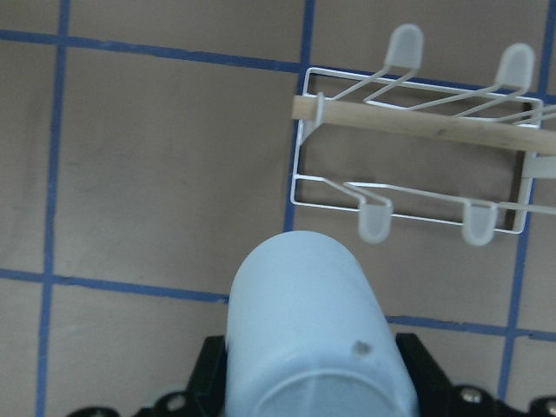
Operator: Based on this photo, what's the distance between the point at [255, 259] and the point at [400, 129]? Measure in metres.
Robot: around 0.115 metres
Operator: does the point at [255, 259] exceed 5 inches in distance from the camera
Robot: yep
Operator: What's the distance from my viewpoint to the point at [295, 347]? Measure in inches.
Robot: around 4.3 inches
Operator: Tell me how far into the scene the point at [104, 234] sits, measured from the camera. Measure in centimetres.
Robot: around 40.6 centimetres
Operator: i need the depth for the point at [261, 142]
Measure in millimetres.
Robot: around 398 millimetres
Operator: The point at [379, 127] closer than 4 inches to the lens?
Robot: nope
